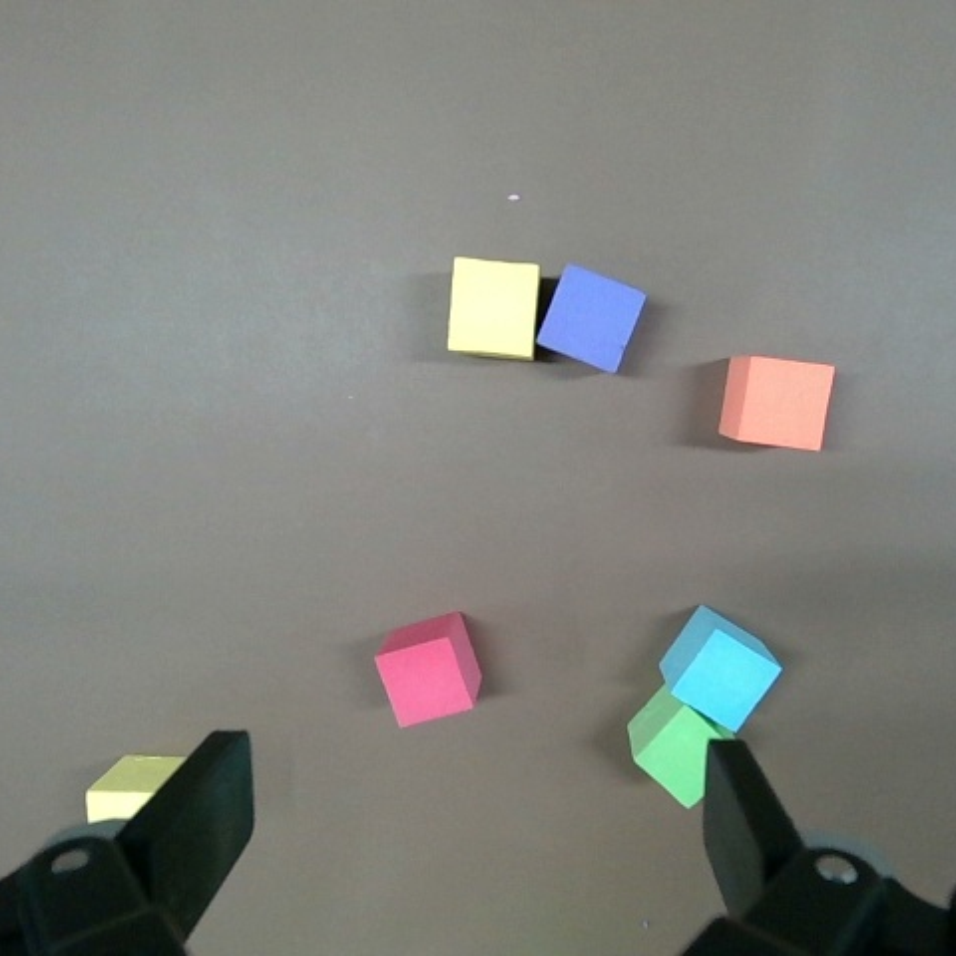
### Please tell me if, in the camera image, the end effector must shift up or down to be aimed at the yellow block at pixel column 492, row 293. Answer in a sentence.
The answer is up.

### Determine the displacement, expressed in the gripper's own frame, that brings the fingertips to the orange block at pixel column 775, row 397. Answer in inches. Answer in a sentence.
Using the gripper's own axes, the move from the fingertips to the orange block at pixel column 775, row 397 is 7.2 inches to the right, 3.6 inches up and 15.1 inches forward.

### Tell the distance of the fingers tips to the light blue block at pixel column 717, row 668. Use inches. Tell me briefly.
17.1 inches.

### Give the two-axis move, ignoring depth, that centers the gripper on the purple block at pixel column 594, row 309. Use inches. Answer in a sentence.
I'd say 2.2 inches to the right and 6.0 inches up.

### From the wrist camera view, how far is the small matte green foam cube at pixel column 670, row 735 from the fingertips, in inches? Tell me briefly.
Close to 17.4 inches.

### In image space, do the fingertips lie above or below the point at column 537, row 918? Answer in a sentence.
In the frame, the fingertips are above the point at column 537, row 918.

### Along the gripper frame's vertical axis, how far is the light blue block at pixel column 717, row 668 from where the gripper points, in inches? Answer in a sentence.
In the gripper frame, the vertical correction needed to align with the light blue block at pixel column 717, row 668 is 4.2 inches down.

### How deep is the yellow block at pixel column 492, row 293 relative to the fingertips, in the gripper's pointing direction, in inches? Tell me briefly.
15.2 inches in the pointing direction.

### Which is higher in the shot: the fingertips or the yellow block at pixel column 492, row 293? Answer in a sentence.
The yellow block at pixel column 492, row 293 is higher in the shot.

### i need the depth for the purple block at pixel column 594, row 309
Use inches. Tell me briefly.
Around 21.0 inches.

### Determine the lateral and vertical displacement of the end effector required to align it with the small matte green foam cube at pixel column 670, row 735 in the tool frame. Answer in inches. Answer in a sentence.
To center the small matte green foam cube at pixel column 670, row 735 on the tool axis, the gripper moves 4.5 inches to the right and 6.2 inches down.

